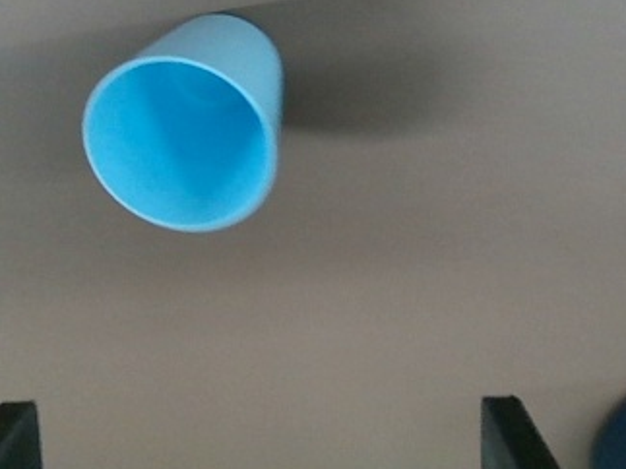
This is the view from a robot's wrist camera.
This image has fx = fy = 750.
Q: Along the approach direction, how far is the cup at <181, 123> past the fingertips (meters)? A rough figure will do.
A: 0.21 m
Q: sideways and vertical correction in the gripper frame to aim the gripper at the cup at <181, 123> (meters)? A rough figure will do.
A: left: 0.05 m / up: 0.04 m
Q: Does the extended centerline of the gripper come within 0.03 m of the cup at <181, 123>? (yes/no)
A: no
